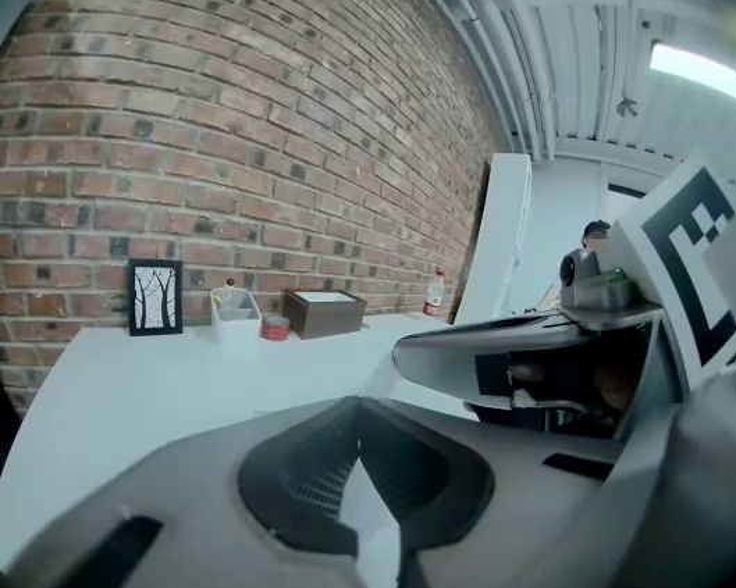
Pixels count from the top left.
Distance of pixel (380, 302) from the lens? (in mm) 873 mm from the camera.
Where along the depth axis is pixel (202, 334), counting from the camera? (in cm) Pixel (202, 334) sits about 37.3 cm away.
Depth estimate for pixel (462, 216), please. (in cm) The camera is 123.0 cm from pixel (462, 216).
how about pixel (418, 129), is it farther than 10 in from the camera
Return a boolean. True
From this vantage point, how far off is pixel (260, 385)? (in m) It's 0.299 m away.
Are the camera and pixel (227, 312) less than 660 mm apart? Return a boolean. True
